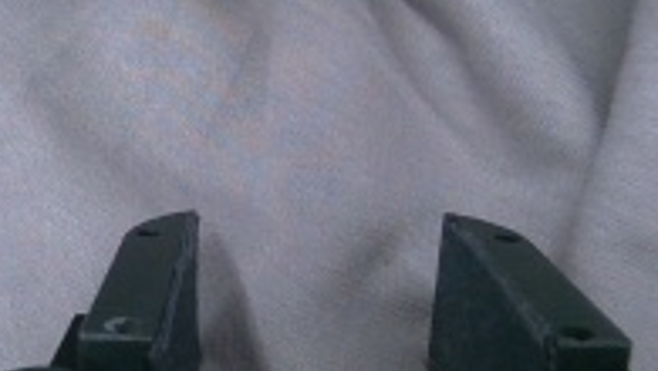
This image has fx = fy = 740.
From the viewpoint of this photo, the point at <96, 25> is 132 millimeters away.
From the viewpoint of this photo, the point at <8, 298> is 99 millimeters away.
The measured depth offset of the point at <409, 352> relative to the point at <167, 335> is 42 millimeters.
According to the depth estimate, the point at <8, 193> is 116 millimeters from the camera.
